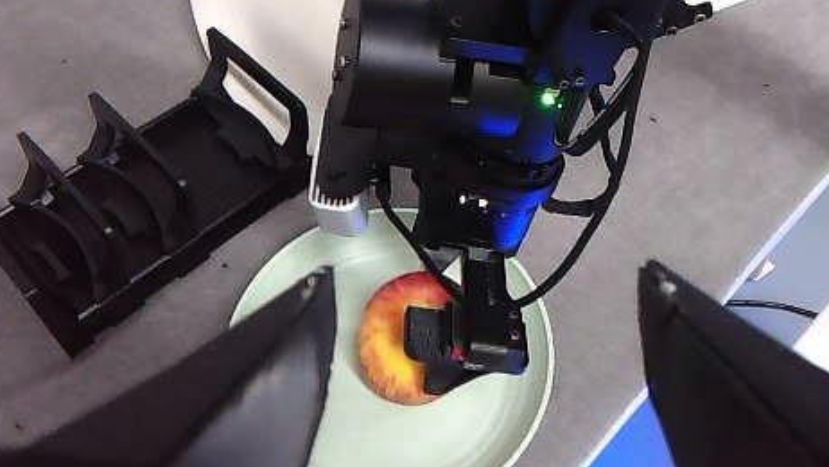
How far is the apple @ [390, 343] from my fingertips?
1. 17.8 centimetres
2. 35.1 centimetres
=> 2
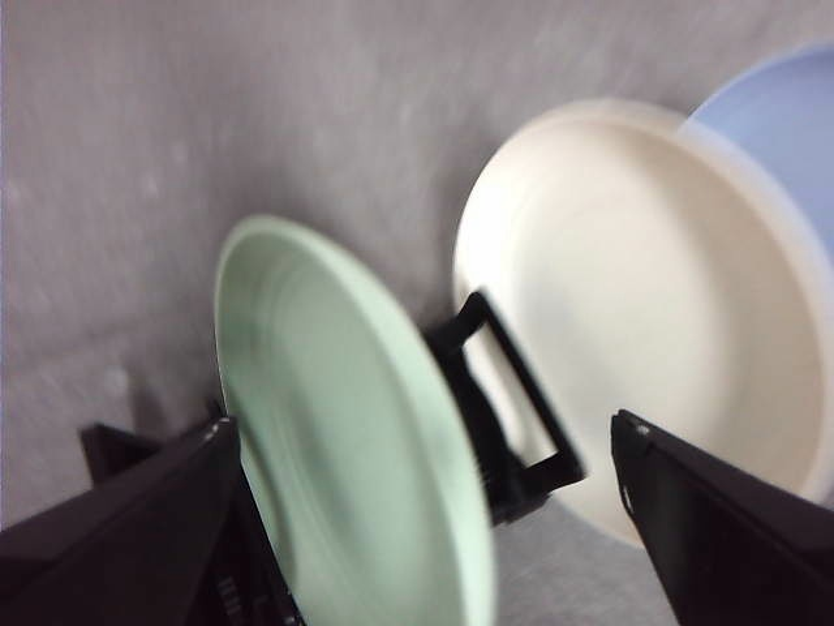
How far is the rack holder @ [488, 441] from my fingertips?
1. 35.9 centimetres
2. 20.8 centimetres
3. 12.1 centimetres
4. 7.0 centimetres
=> 2
